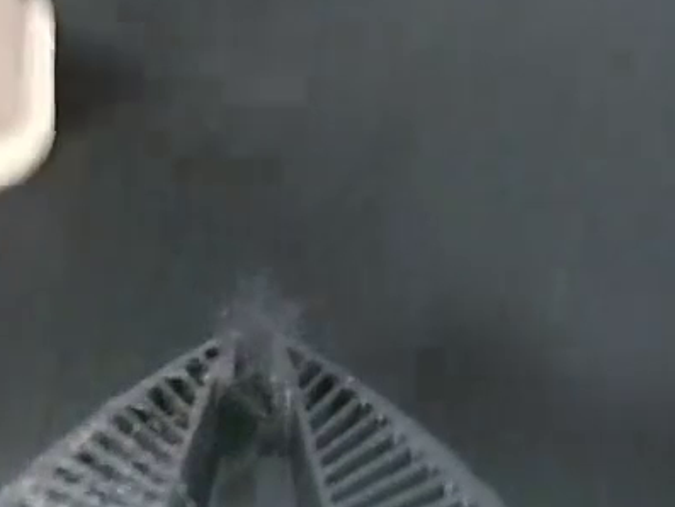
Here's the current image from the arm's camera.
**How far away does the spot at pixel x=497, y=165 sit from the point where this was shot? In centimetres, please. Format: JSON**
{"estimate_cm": 19.2}

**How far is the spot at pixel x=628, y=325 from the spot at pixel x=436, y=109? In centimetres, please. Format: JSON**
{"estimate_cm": 6.9}

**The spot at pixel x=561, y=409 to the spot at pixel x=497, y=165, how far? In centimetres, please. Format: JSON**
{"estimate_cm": 5.9}

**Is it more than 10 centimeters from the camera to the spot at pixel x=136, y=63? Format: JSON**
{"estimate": true}

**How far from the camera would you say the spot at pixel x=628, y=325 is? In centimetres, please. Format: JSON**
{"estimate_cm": 18.2}

